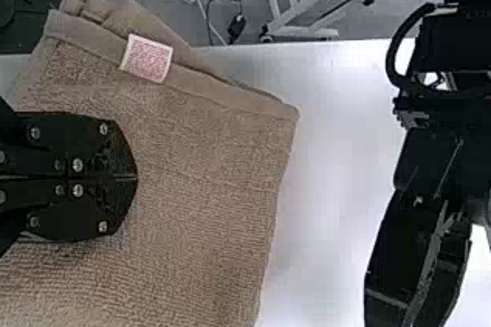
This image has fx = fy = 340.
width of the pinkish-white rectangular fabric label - 2.9 cm.
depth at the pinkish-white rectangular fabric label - 22.6 cm.
